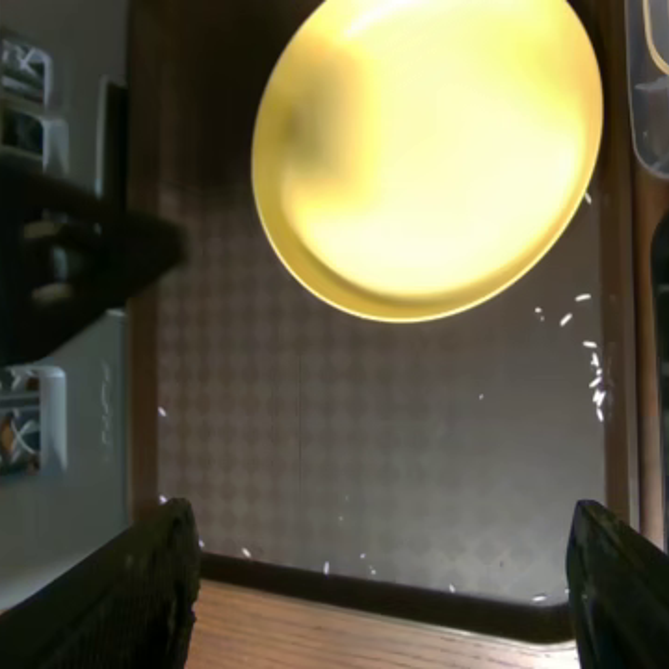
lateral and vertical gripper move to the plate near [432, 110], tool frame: Right by 1.1in / up by 1.8in.
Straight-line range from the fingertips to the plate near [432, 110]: 10.6in.
